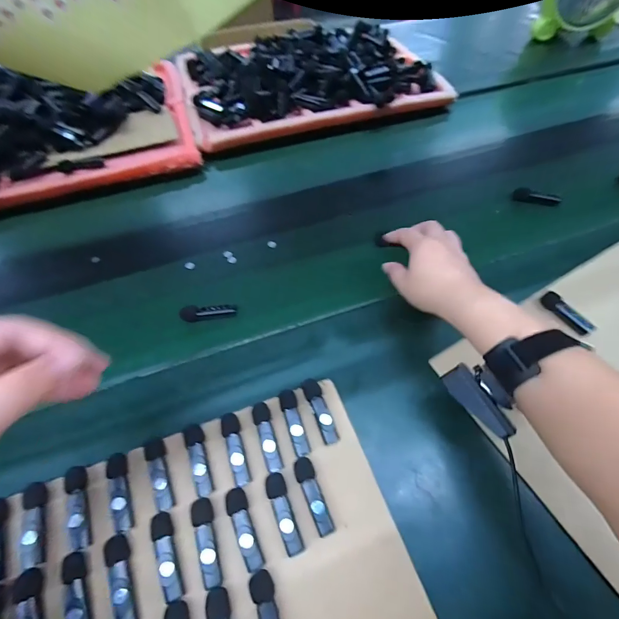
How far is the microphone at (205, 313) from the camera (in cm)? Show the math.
Edges: (179, 314), (237, 312)
Physical size across the view ≈ 7.3 cm
Apparent size = √((237 − 179)² + (314 − 312)²) = 58 px
Focal length ≈ 350 px
Depth = focal length × physical size / apparent size = 350 × 7.3 / 58 = 44.1 cm
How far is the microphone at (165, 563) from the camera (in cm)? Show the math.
Edges: (159, 513), (174, 601)
Physical size across the view ≈ 7.4 cm
Apparent size = √((174 − 159)² + (601 − 513)²) = 89 px
Depth = focal length × physical size / apparent size = 350 × 7.4 / 89 = 29.1 cm
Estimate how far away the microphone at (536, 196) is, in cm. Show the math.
Edges: (512, 193), (561, 201)
Physical size across the view ≈ 7.8 cm
Apparent size = √((561 − 512)² + (201 − 193)²) = 50 px
Depth = focal length × physical size / apparent size = 350 × 7.8 / 50 = 54.6 cm
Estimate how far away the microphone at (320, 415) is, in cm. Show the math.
Edges: (308, 379), (334, 443)
Physical size across the view ≈ 7.0 cm
Apparent size = √((334 − 308)² + (443 − 379)²) = 69 px
Depth = focal length × physical size / apparent size = 350 × 7.0 / 69 = 35.5 cm
